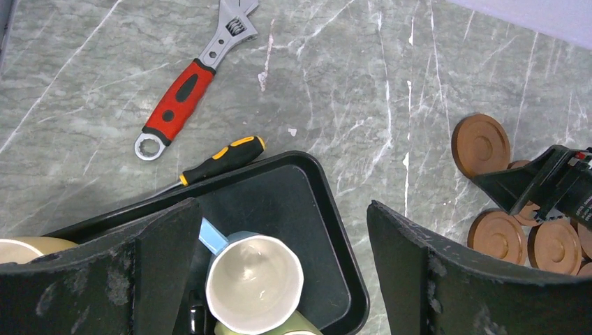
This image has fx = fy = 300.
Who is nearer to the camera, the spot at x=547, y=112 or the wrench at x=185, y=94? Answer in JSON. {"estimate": "wrench at x=185, y=94"}
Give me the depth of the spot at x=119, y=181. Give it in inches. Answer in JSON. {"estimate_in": 13.2}
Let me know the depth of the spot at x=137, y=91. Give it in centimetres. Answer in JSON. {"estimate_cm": 35.1}
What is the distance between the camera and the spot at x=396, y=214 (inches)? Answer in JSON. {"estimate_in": 4.7}
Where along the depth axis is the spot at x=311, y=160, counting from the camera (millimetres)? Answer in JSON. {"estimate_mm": 378}
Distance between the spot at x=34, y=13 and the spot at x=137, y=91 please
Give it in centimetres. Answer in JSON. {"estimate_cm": 13.3}
